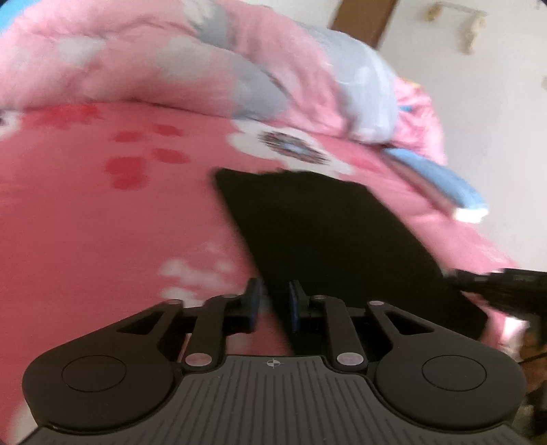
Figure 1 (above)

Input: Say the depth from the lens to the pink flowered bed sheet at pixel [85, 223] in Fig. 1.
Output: 15.9 cm
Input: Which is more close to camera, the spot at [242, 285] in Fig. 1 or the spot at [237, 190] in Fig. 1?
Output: the spot at [242, 285] in Fig. 1
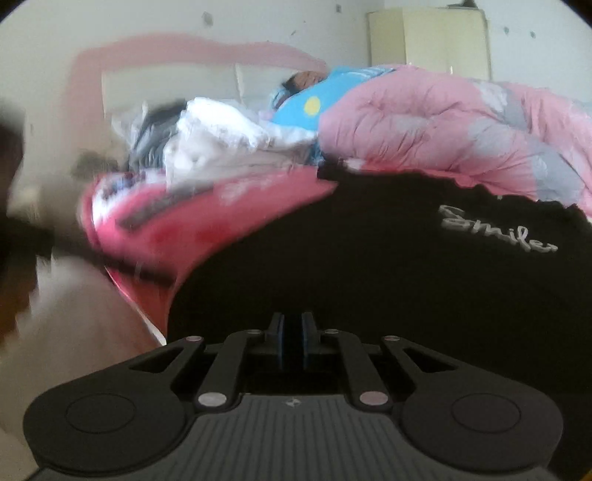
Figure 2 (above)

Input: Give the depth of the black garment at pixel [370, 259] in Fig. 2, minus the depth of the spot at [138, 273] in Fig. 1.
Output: 7.7 cm
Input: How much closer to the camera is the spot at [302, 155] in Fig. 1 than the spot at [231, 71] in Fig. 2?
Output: 62.9 cm
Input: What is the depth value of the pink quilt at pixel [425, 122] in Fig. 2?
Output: 53.5 cm
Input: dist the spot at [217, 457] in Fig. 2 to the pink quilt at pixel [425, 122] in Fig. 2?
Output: 67.6 cm
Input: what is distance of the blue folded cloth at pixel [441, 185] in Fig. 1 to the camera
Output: 52.3 cm
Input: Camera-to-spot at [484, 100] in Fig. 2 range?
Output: 46.6 cm
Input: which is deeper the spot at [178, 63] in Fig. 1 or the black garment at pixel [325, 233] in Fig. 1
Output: the spot at [178, 63] in Fig. 1
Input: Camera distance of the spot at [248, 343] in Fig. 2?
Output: 9.1 cm
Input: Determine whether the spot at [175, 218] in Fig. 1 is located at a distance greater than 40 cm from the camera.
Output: no
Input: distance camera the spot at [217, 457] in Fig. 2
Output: 3.9 cm
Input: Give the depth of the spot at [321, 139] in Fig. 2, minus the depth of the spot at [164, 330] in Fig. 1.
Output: 55.5 cm
